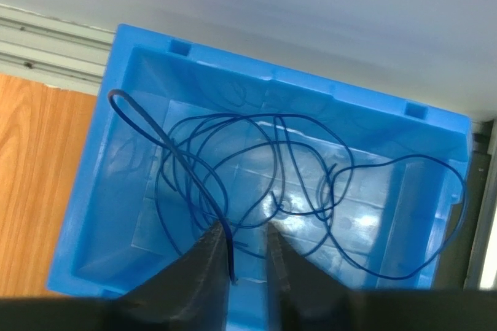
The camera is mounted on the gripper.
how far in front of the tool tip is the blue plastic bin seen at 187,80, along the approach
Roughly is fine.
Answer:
13 centimetres
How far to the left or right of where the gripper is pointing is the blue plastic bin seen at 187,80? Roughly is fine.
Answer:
4 centimetres to the left
